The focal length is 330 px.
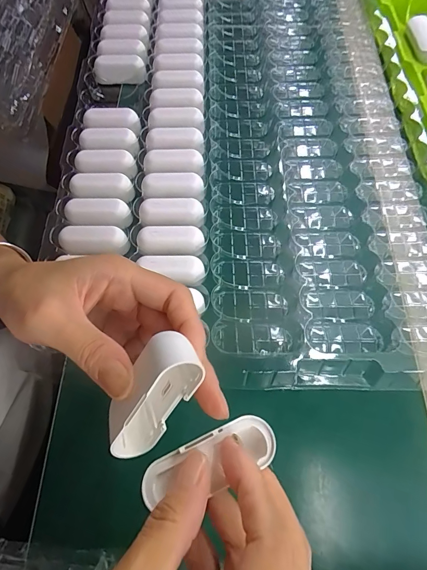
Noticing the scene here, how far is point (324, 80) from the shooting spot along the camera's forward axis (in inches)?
16.20

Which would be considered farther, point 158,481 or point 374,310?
point 374,310

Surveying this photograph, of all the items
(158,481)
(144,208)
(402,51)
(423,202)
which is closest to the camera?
(158,481)

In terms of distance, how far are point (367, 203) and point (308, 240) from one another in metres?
0.08

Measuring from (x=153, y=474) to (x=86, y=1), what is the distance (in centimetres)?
163.6

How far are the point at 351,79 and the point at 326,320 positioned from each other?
0.32m

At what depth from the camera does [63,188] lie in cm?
32.1

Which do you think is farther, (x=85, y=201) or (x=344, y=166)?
(x=344, y=166)

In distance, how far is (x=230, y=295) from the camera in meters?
0.31

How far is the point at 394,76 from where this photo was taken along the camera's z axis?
1.320 ft

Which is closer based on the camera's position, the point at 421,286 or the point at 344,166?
the point at 421,286

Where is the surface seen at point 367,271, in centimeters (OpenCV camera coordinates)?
(14.5, -1.4, 32.6)

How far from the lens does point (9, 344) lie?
346mm

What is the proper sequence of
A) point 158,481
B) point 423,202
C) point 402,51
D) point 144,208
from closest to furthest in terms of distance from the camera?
point 158,481, point 144,208, point 423,202, point 402,51

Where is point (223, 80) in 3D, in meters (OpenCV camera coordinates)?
(0.012, -0.261, 0.404)

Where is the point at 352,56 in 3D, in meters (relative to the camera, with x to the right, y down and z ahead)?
(0.184, -0.304, 0.431)

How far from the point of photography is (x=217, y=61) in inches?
16.13

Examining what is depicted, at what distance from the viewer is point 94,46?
1.329 ft

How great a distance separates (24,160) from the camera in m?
0.92

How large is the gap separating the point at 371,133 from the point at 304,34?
0.643 ft

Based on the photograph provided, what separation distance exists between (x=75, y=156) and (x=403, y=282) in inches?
13.68

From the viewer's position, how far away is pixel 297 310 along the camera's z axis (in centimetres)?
31.1

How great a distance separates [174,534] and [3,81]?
0.91m
